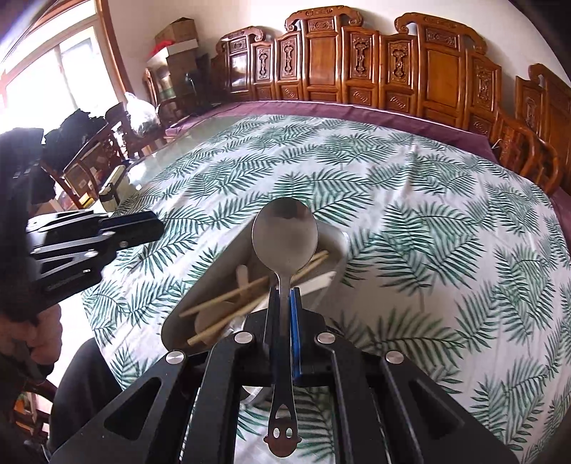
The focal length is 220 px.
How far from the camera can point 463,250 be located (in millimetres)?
245

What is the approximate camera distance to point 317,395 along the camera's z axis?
0.576 ft

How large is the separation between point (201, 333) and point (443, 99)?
134.0 centimetres

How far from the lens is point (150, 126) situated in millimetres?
1394

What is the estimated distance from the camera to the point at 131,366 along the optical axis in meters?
0.209

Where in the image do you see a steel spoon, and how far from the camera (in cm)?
[284,237], 14.2 cm

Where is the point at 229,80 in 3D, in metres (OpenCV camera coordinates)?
(-0.453, -1.332, 1.425)

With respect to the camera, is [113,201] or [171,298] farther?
[113,201]

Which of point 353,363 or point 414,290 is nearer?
point 353,363

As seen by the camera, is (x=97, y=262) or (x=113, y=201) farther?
(x=113, y=201)

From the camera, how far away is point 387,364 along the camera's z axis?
0.063m

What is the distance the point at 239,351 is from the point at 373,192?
348 mm

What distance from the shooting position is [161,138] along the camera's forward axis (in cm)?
146.1

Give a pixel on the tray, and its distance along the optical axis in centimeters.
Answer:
(200, 303), 22.6 centimeters

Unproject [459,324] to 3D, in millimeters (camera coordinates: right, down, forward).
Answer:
(207, 99, 184)

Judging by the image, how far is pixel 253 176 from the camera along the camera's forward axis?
436mm

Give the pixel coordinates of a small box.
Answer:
(114, 186)

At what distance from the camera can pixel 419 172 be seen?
0.375 m

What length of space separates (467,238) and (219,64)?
2.049 meters

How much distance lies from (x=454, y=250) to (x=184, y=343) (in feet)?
1.207
